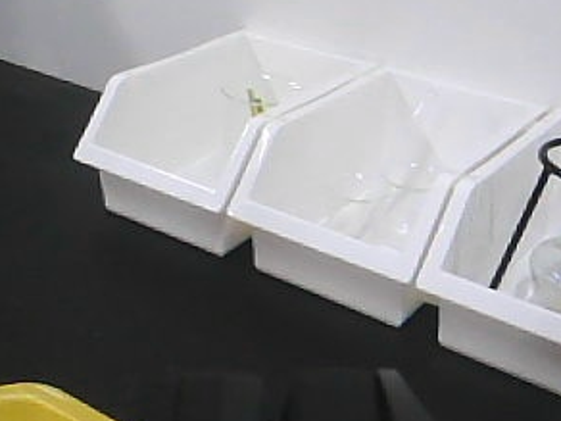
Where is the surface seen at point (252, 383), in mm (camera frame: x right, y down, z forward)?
(-3, 20, 110)

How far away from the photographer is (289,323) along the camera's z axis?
677mm

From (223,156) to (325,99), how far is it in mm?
176

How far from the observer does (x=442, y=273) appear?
0.620m

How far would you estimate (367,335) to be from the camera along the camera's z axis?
2.190ft

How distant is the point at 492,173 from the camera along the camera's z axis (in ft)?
2.138

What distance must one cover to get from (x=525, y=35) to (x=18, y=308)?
44.9cm

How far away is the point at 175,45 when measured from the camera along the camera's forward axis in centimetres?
98.5

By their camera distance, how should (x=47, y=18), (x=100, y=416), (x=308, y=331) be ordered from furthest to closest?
1. (x=47, y=18)
2. (x=308, y=331)
3. (x=100, y=416)

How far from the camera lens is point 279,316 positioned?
68.4cm

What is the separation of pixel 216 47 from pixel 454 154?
9.49 inches

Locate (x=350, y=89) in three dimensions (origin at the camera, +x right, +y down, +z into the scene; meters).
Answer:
(0.059, -0.102, 0.793)

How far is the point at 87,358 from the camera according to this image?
0.630m

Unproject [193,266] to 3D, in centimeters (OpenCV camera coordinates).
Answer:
(-6.8, 4.3, 74.0)

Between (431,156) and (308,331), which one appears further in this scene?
(431,156)

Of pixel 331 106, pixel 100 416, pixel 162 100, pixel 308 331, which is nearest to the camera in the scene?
pixel 100 416

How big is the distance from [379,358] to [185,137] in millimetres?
324

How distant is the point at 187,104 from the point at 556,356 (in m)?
0.413

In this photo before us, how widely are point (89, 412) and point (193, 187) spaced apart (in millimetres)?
232

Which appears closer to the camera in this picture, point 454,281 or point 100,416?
point 100,416

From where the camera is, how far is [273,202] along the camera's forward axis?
2.377 ft

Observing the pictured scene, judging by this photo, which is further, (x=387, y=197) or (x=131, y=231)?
(x=387, y=197)

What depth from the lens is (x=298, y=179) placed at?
29.50 inches
